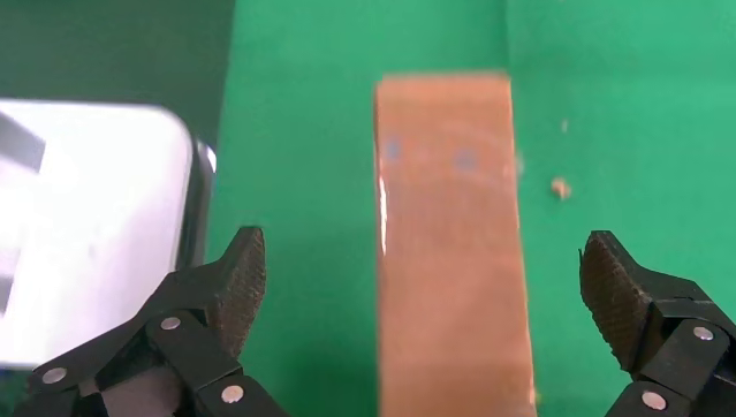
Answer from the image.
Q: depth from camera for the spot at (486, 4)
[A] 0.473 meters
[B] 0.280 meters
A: [A] 0.473 meters
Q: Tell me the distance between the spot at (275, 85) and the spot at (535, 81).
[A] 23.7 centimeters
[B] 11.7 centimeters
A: [A] 23.7 centimeters
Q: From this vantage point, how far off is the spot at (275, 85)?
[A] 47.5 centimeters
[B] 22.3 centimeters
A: [A] 47.5 centimeters
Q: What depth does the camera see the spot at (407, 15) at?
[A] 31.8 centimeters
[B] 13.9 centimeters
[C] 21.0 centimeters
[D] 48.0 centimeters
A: [D] 48.0 centimeters
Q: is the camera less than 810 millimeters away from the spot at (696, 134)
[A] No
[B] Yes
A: [B] Yes
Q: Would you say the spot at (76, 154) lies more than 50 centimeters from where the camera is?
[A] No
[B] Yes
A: [B] Yes
